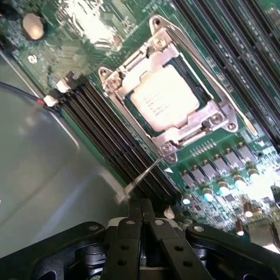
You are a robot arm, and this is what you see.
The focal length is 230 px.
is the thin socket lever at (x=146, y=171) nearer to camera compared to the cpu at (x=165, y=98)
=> no
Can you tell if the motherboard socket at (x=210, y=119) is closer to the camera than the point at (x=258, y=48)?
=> no
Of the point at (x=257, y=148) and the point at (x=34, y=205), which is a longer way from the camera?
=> the point at (x=257, y=148)
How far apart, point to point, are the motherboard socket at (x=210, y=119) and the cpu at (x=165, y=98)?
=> ~3.8 cm
